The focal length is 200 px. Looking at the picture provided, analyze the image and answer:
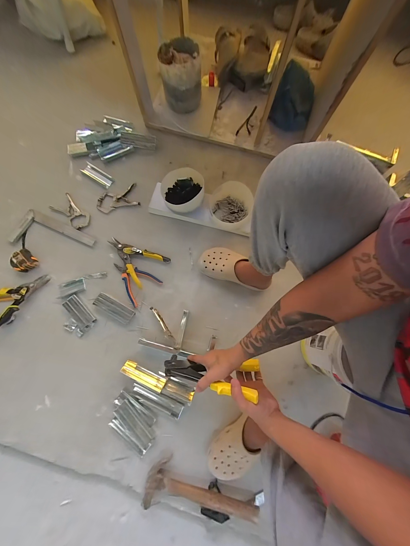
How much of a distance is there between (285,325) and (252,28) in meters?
1.018

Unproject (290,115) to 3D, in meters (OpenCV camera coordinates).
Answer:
(0.353, -0.647, 0.820)

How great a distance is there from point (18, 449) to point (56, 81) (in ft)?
5.345

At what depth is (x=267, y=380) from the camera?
0.641 meters

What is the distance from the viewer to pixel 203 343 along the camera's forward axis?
66.8 centimetres

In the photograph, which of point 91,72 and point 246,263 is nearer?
point 246,263

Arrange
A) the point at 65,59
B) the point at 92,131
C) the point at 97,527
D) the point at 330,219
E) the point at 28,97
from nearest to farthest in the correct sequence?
the point at 330,219, the point at 97,527, the point at 92,131, the point at 65,59, the point at 28,97

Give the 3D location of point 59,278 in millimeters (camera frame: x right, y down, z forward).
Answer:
(-522, 19, 718)

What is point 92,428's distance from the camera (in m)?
0.618

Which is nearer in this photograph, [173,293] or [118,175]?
[173,293]

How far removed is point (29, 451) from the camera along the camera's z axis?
0.600 metres

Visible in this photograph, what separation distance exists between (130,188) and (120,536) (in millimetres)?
1132

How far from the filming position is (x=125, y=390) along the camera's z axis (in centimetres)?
62.6

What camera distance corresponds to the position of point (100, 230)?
0.760 meters

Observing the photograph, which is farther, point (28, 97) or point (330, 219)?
point (28, 97)

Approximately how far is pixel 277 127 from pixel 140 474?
53.47 inches

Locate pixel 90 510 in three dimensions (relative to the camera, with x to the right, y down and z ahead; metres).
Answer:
(-0.343, 0.713, 0.597)

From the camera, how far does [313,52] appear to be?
0.922m

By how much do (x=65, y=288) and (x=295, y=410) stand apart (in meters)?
0.862

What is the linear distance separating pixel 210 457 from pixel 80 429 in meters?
0.403

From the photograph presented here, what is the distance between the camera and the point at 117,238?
75.0 centimetres

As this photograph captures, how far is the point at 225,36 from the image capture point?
33.10 inches

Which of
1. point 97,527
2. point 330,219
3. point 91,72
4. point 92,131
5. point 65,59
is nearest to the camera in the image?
point 330,219
